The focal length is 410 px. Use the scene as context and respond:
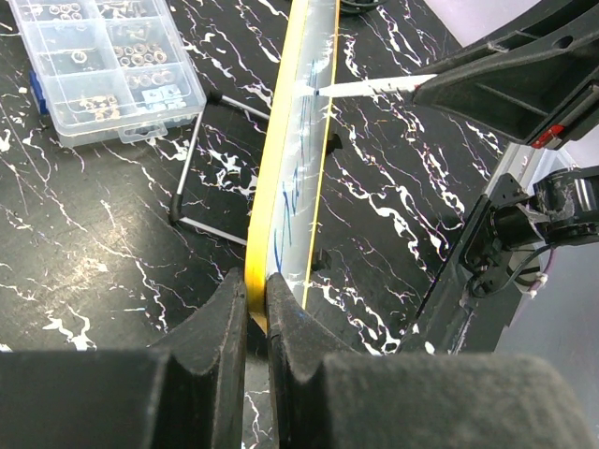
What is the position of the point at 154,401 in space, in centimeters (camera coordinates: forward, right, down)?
(3.8, -1.4, 1.7)

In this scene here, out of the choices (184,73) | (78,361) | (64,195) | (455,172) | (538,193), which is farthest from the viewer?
(455,172)

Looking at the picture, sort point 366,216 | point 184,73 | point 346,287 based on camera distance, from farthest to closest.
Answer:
point 366,216 → point 346,287 → point 184,73

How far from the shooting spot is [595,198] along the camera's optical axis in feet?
1.564

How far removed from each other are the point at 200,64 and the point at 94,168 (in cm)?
17.0

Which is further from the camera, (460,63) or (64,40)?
(64,40)

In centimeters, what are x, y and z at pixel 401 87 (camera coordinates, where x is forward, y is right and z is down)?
(26.7, 6.5, -8.8)

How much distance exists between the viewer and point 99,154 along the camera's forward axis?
1.148 feet

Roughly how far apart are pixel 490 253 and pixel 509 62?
360 mm

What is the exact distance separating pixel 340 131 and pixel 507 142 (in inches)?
13.62

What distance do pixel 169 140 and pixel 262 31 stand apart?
0.657 feet

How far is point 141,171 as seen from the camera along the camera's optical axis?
0.366 meters

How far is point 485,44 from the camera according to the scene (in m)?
0.257

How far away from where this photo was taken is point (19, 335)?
283 millimetres

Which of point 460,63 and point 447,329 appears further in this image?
point 447,329

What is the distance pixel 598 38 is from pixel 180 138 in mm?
323

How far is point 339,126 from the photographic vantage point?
1.652 feet

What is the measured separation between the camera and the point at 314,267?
0.421m

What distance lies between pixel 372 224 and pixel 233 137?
0.193 meters

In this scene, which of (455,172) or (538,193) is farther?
(455,172)

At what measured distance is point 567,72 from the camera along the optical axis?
0.249 meters

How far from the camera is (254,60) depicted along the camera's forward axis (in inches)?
18.51

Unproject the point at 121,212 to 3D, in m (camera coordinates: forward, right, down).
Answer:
(0.346, -0.158, -0.010)
